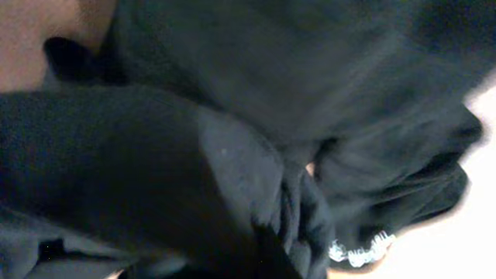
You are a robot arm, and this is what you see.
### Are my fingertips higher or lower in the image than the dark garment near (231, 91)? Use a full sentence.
In the image, the fingertips appear lower than the dark garment near (231, 91).

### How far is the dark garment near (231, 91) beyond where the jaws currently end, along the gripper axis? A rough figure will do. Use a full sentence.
The axial distance from the jaws to the dark garment near (231, 91) is 86 mm.

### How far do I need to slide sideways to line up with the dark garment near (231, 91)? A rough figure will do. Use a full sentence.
The lateral move that lines the hand up with the dark garment near (231, 91) is 10 mm to the left.

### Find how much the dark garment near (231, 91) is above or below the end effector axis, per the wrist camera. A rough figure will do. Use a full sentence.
In the tool frame, the up-or-down offset from the tool line to the dark garment near (231, 91) is 32 mm up.

